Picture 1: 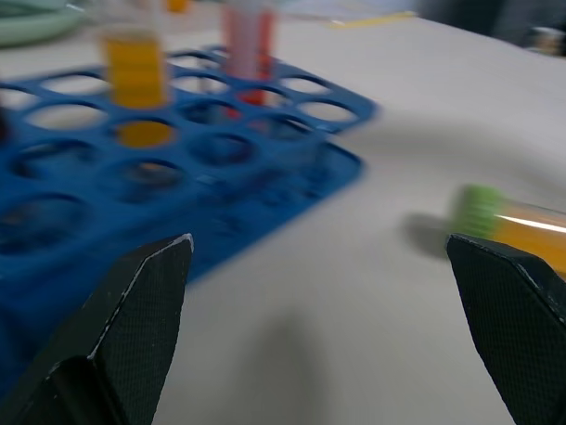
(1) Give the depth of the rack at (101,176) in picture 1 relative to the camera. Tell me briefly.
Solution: 0.133m, roughly.
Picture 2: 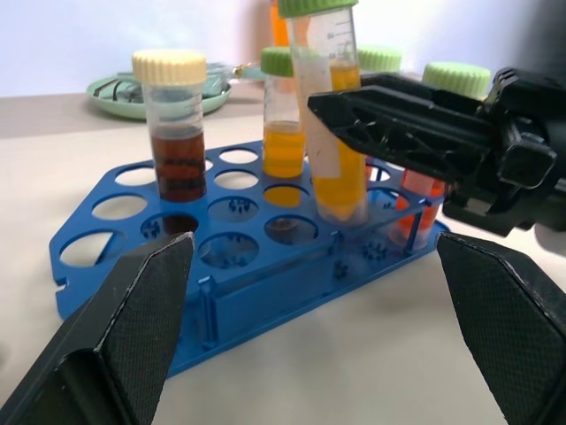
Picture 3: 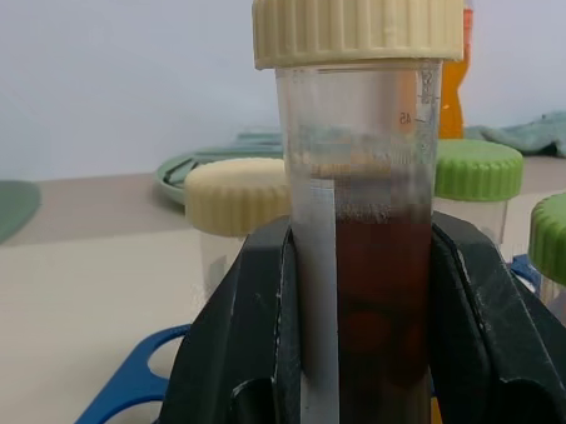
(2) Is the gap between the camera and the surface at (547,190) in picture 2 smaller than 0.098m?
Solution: no
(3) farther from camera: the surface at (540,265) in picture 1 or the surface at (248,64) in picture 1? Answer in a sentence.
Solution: I think the surface at (248,64) in picture 1.
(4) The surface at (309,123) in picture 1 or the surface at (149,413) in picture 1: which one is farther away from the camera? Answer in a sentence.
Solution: The surface at (309,123) in picture 1 lies farther out.
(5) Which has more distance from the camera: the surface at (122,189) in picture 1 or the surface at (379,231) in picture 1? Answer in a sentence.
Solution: My answer is the surface at (379,231) in picture 1.
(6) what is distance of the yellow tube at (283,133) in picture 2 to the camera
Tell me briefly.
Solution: Close to 0.217m.
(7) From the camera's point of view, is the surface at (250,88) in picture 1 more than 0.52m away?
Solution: no
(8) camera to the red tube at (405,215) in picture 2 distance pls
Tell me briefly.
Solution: Maybe 0.204m.
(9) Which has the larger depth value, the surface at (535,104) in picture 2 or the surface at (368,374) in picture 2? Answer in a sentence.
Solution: The surface at (368,374) in picture 2 sits farther back.
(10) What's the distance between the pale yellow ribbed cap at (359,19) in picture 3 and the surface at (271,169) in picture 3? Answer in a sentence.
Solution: I get 0.069m.
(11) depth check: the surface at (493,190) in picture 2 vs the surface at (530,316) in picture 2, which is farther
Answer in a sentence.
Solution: My answer is the surface at (493,190) in picture 2.
